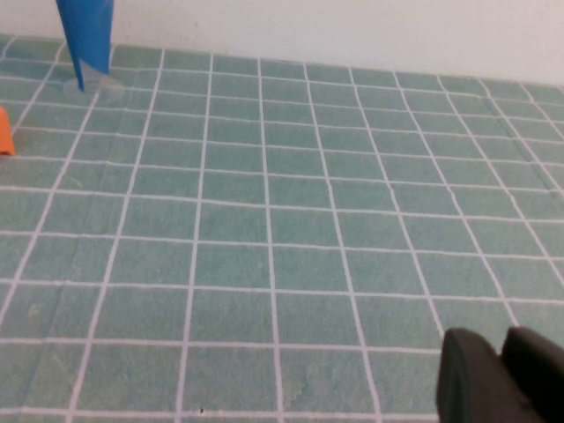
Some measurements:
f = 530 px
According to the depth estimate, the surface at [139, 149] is 38.7 cm from the camera.
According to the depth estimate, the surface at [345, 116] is 46.1 cm from the camera.
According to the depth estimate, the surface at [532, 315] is 31.7 cm from the camera.
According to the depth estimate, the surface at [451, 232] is 36.5 cm from the camera.
